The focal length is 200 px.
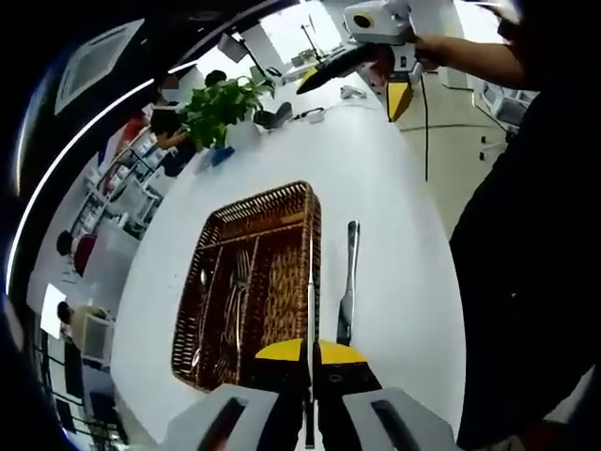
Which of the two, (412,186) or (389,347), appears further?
(412,186)

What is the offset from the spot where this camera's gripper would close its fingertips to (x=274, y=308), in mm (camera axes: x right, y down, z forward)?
(-53, 47, 155)

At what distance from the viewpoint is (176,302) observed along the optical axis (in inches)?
15.40

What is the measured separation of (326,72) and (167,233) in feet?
2.404

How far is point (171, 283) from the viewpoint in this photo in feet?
1.440

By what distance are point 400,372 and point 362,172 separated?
0.342 metres

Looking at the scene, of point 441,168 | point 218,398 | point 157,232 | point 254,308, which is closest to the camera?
point 218,398

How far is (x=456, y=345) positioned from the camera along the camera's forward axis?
0.162 meters

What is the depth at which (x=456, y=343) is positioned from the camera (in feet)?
0.536

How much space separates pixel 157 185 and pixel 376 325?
9.559ft

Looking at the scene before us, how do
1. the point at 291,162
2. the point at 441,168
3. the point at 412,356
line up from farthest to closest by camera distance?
the point at 441,168 → the point at 291,162 → the point at 412,356

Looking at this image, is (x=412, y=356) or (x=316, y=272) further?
(x=316, y=272)

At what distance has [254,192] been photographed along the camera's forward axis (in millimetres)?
473

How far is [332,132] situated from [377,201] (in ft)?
1.006

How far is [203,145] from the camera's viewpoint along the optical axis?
1.911ft

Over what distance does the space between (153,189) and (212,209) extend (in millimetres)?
2398

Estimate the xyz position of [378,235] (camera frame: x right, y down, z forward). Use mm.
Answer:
(98, -11, 280)

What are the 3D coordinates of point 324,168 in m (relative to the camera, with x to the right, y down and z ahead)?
(0.027, -0.162, 0.412)

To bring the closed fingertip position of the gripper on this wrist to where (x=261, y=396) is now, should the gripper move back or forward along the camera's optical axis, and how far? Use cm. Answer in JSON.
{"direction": "back", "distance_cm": 7.4}

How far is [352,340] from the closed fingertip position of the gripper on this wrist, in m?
0.129

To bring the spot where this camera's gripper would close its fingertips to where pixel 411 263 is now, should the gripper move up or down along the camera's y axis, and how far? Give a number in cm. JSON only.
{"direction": "up", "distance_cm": 2.3}

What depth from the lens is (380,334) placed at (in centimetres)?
21.0

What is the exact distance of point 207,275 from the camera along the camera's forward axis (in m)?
0.359

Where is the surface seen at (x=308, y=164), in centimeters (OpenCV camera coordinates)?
(-0.8, -18.4, 44.3)

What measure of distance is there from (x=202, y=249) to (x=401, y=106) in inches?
15.91

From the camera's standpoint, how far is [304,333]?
0.665ft

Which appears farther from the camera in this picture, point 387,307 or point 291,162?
point 291,162
